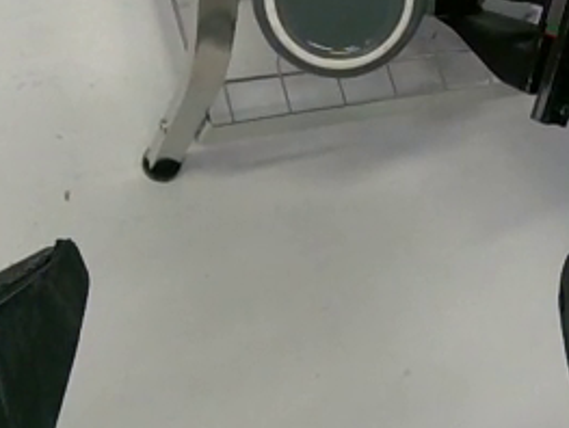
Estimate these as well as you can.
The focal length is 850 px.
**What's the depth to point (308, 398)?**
Looks like 520 millimetres.

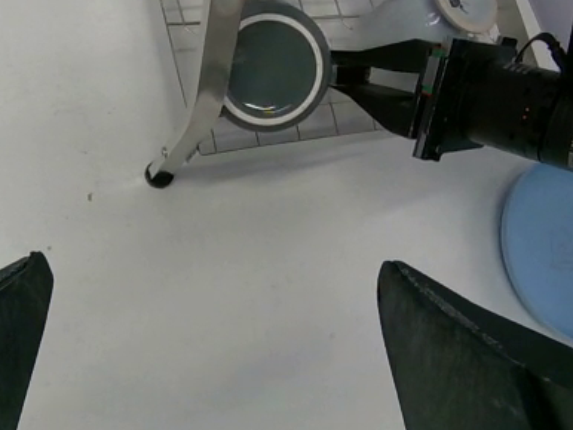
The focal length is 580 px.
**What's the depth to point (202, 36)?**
Looks like 317 millimetres.

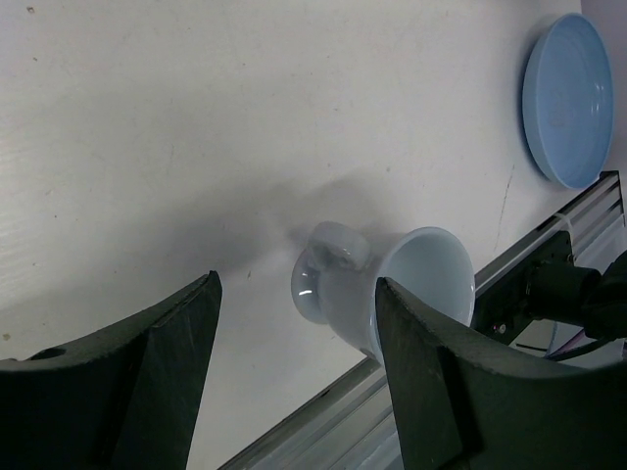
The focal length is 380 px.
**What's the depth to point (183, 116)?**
Looks like 226 millimetres.

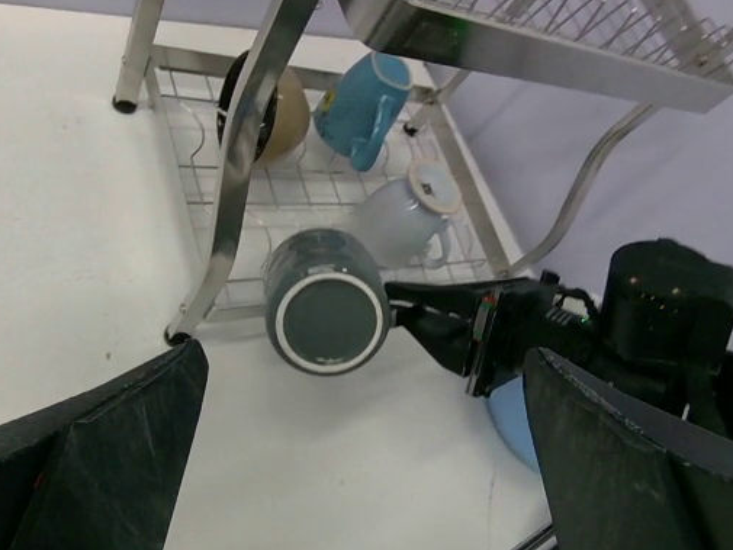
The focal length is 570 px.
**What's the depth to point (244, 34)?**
Looks like 743 millimetres.

